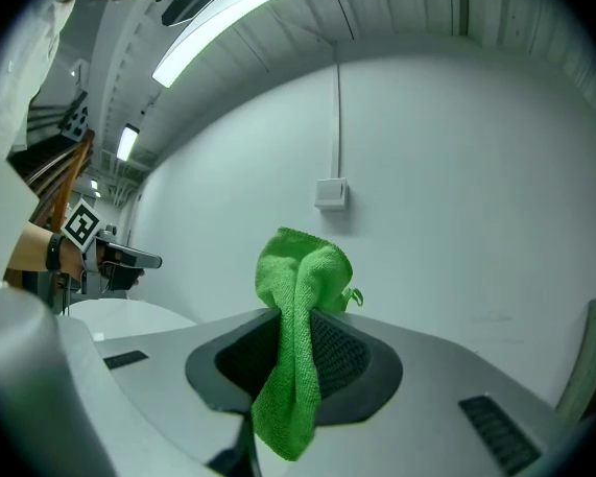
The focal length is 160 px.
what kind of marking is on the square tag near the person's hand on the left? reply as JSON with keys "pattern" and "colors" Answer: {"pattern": "fiducial marker", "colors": ["black", "white"]}
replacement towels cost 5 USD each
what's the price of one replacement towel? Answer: 5 USD
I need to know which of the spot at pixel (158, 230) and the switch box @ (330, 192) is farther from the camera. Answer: The spot at pixel (158, 230) is farther.
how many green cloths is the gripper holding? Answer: one
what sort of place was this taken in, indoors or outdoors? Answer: indoors, under ceiling lights
